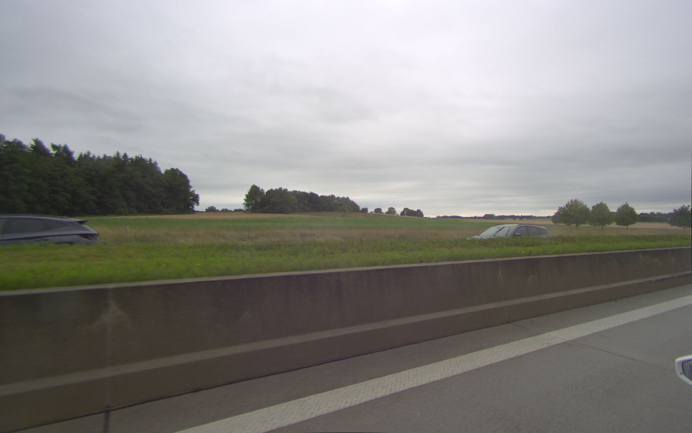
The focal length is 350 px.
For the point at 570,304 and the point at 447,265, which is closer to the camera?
the point at 447,265

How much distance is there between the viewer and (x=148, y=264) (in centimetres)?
391

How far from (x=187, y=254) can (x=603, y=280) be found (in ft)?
25.1

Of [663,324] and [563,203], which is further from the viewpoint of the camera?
[563,203]

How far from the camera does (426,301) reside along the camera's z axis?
4.57 m

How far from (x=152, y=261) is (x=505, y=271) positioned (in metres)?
4.96

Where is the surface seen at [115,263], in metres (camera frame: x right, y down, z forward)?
(-2.59, 0.48, 3.94)

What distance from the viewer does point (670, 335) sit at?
15.6ft

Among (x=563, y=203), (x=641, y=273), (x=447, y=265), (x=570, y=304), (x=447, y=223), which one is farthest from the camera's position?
(x=563, y=203)

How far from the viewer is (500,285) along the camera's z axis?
5.44 meters

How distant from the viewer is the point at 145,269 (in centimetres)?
362

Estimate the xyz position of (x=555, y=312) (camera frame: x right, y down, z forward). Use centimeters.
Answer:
(342, 148, 586)

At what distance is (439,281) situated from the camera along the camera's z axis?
473 centimetres

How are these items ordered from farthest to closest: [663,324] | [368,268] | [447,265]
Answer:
[663,324] → [447,265] → [368,268]

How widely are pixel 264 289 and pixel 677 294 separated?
8.78 meters

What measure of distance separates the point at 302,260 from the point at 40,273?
8.21 feet

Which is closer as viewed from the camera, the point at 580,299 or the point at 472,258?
the point at 472,258

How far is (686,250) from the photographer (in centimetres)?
992

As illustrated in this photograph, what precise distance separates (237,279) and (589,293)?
6.59 meters

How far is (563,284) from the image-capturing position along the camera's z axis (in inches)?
249

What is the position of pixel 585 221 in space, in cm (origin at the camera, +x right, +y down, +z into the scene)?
(4978, 37, 7462)

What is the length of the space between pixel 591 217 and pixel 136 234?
85.9 m

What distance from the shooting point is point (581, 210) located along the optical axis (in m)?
68.3
